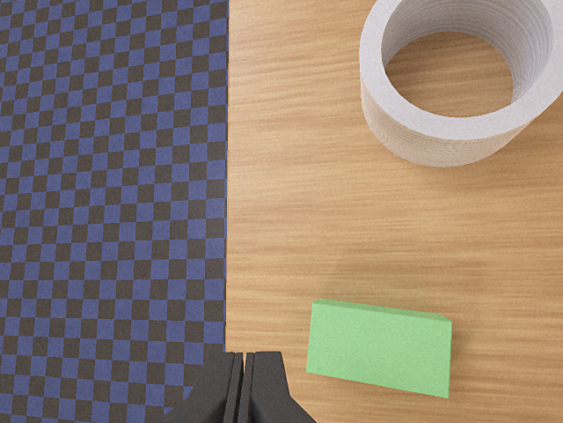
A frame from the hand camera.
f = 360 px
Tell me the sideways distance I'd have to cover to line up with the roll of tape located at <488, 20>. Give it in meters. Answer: right by 0.131
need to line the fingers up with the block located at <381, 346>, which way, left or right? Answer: right
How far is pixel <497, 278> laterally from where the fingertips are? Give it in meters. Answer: right by 0.132
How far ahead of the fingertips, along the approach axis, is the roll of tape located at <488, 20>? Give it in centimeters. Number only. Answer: 11.1
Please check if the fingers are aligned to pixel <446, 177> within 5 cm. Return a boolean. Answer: False
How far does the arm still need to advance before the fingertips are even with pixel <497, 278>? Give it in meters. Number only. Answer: 0.078
